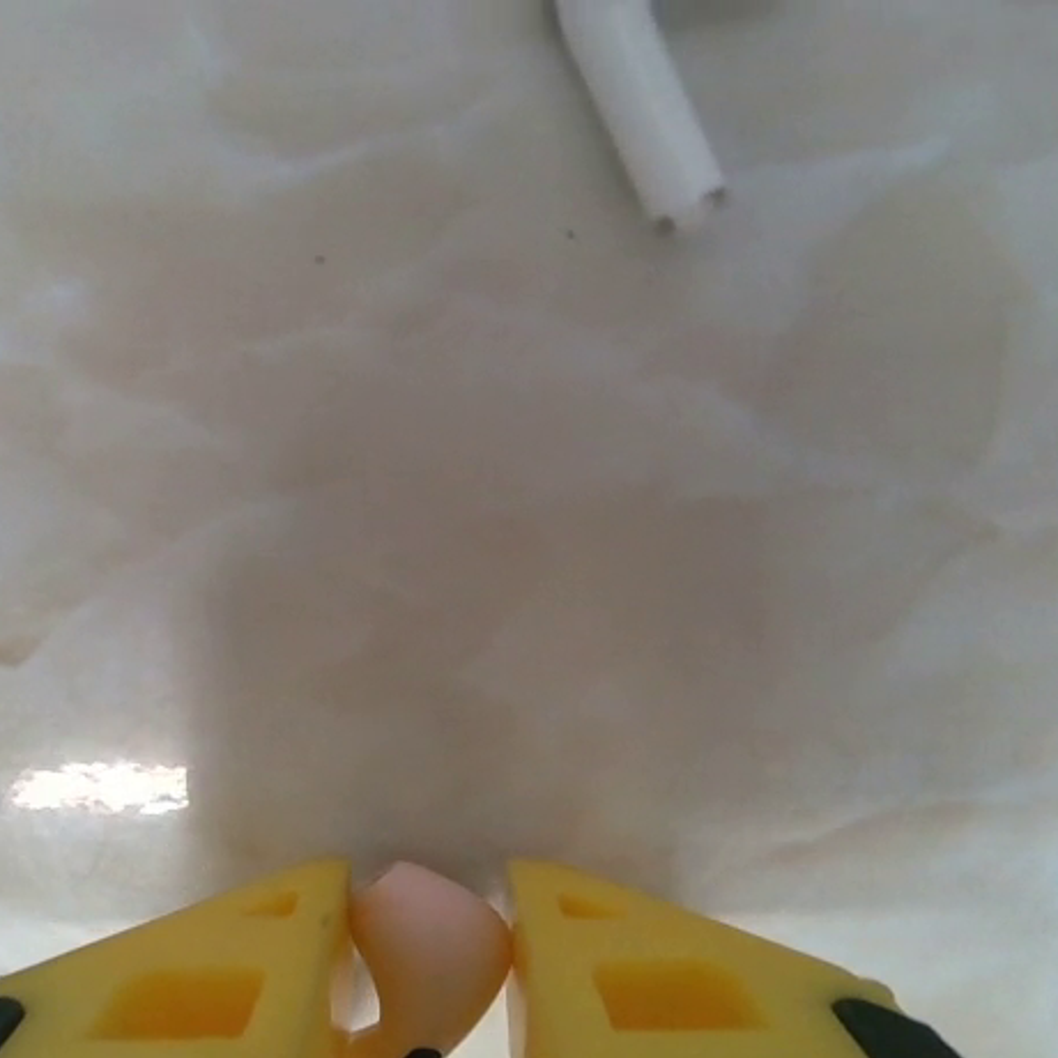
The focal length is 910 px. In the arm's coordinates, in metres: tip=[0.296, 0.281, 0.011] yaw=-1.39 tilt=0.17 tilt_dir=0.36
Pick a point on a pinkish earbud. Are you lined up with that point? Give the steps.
Pinkish earbud: pixel (431, 932)
Spot straight below the gripper: (432, 903)
Offset right in the image ~ 0.000 m
Offset up in the image ~ 0.001 m
Image right, in the arm's axes = (cos(yaw), sin(yaw)) = (cos(-1.39), sin(-1.39)) = (0.180, -0.984)
Image up, in the arm's axes = (-sin(yaw), cos(yaw)) = (0.984, 0.180)
Move = offset right * image right + offset up * image up = 0.000 * (0.180, -0.984) + 0.001 * (0.984, 0.180) = (0.001, 0.000) m
Target = tip + move = (0.296, 0.281) + (0.001, 0.000) = (0.297, 0.281) m
Distance to move = sqrt(0.001**2 + 0.000**2) = 0.001 m
Lined up (within 0.02 m)? 0.001 < 0.02, so yes
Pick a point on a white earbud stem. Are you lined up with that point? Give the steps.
White earbud stem: pixel (638, 104)
Spot straight below the gripper: (432, 903)
Offset right in the image ~ 0.017 m
Offset up in the image ~ 0.074 m
Image right, in the arm's axes = (cos(yaw), sin(yaw)) = (cos(-1.39), sin(-1.39)) = (0.180, -0.984)
Image up, in the arm's axes = (-sin(yaw), cos(yaw)) = (0.984, 0.180)
Move = offset right * image right + offset up * image up = 0.017 * (0.180, -0.984) + 0.074 * (0.984, 0.180) = (0.076, -0.003) m
Target = tip + move = (0.296, 0.281) + (0.076, -0.003) = (0.372, 0.278) m
Distance to move = sqrt(0.076**2 + (-0.003)**2) = 0.076 m
Lined up (within 0.02 m)? 0.076 >= 0.02, so no
